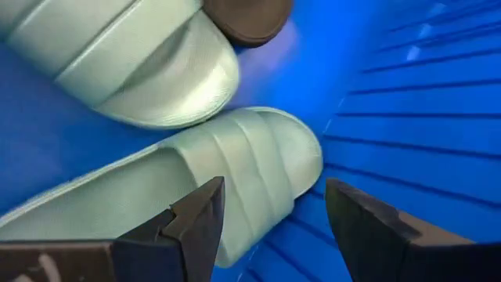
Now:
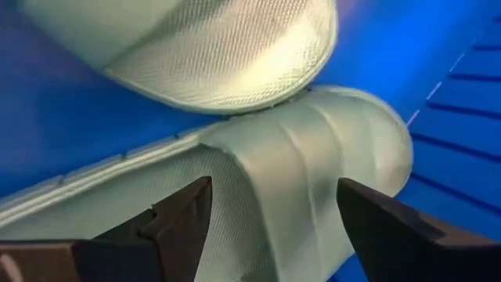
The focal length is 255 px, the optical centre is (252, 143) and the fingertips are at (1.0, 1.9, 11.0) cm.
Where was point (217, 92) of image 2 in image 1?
[168, 115]
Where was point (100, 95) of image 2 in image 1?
[97, 126]
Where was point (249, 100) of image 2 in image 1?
[188, 118]
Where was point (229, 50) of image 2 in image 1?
[174, 89]
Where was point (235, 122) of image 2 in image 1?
[181, 133]
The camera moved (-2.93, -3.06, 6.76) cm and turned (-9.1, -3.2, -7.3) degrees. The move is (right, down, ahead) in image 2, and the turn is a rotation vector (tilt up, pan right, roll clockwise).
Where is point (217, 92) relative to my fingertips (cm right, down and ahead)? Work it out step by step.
Same point in image 1: (168, 115)
Lens distortion: small
Corrected for the turn = (168, 115) rotated by (9.1, 3.2, 7.3) degrees = (188, 64)
Shift in x = 188 - 217 = -29 px
Pixels from centre = 188 - 252 = -64 px
Depth = (focal length × move right - pixels from centre × move ahead) / shift = (255 × (-2.93) - (-64) × 6.76) / (-29) = (-747.15 - (-432.64)) / (-29) = -314.51 / (-29) = 10.8 cm
Right of the camera = (x - centre x) × depth / focal length = (217 - 252) × 10.8 / 255 = -1.5 cm
Down from the camera = (y - centre y) × depth / focal length = (92 - 143) × 10.8 / 255 = -2.2 cm
From the fingertips = (right, down, depth) - fingertips = (-1.5, -2.2, 10.8) - (1.0, 1.9, 11.0) = (-2.5, -4.1, -0.2) cm
Between the fingers? no
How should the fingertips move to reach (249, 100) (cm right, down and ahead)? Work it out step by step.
Same point in image 1: (188, 118)
Lens distortion: small
Corrected for the turn = (188, 118) rotated by (9.1, 3.2, 7.3) degrees = (208, 69)
Shift in x = 208 - 249 = -41 px
Pixels from centre = 208 - 252 = -44 px
Depth = (focal length × move right - pixels from centre × move ahead) / shift = (255 × (-2.93) - (-44) × 6.76) / (-41) = (-747.15 - (-297.44)) / (-41) = -449.71 / (-41) = 11.0 cm
Right of the camera = (x - centre x) × depth / focal length = (249 - 252) × 11.0 / 255 = -0.1 cm
Down from the camera = (y - centre y) × depth / focal length = (100 - 143) × 11.0 / 255 = -1.9 cm
From the fingertips = (right, down, depth) - fingertips = (-0.1, -1.9, 11.0) - (1.0, 1.9, 11.0) = (-1.1, -3.8, 0.0) cm
Between the fingers? no
